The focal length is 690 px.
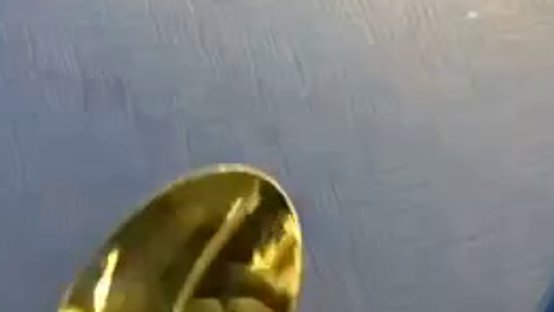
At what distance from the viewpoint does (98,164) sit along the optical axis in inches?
5.00

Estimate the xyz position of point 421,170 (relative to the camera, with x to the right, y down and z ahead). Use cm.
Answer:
(2.6, 0.3, 13.6)

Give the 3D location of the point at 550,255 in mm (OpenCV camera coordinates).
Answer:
(50, 19, 134)

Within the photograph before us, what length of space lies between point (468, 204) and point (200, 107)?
0.053 meters

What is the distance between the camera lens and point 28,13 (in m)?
0.135

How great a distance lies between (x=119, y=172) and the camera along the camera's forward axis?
0.417 feet

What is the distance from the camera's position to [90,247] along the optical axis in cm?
12.2

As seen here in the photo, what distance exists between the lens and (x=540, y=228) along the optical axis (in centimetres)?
13.6

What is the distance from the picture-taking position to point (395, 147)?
0.448ft

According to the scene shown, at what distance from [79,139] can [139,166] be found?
13 millimetres

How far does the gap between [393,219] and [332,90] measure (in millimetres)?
28

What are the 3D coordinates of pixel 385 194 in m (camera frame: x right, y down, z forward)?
(0.020, 0.007, 0.133)

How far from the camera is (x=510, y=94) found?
14.3 cm

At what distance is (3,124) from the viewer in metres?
0.127

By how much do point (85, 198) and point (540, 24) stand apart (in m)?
0.097

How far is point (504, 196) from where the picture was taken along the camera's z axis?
13.6 centimetres

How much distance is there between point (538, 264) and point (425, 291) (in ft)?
0.071
